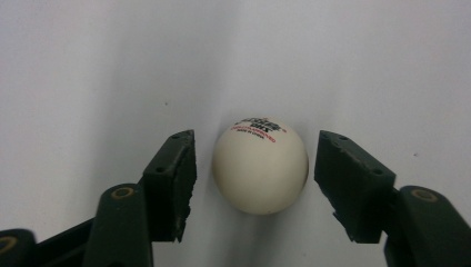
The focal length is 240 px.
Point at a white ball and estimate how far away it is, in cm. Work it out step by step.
Location: (260, 162)
Endpoints: (212, 166), (308, 166)
Size in the image = 308 − 212 = 96 px
Actual size ≈ 3.2 cm
Depth = focal length × actual size / size in the image = 240 × 3.2 / 96 = 8.0 cm
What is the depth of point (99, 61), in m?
0.13
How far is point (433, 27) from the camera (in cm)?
11.4
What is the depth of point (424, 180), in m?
0.12
